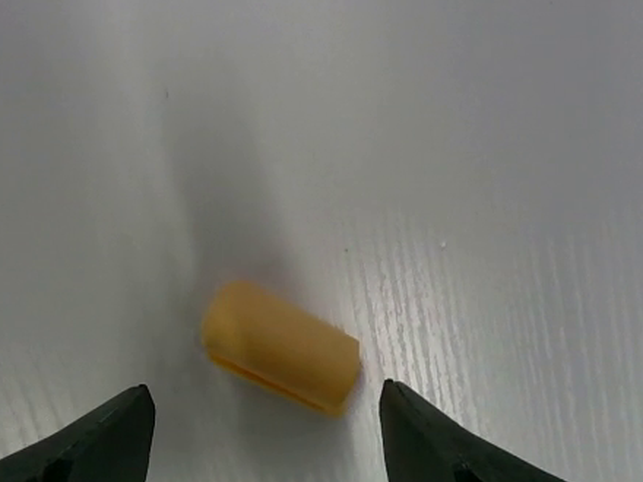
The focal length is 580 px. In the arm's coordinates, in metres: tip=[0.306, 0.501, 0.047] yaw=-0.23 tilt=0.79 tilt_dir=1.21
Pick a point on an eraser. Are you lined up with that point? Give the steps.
Eraser: pixel (259, 336)
Spot straight below the gripper: (265, 393)
Gap right in the image ≈ -0.001 m
Gap up in the image ≈ 0.015 m
Image right, in the arm's axes = (cos(yaw), sin(yaw)) = (cos(-0.23), sin(-0.23)) = (0.974, -0.228)
Image up, in the arm's axes = (-sin(yaw), cos(yaw)) = (0.228, 0.974)
Move = gap right × image right + gap up × image up = -0.001 × (0.974, -0.228) + 0.015 × (0.228, 0.974) = (0.002, 0.015) m
New position = tip + move = (0.306, 0.501) + (0.002, 0.015) = (0.308, 0.516) m
Distance to move = √(0.002² + 0.015²) = 0.015 m
Lined up (within 0.02 m)? 0.015 < 0.02, so yes
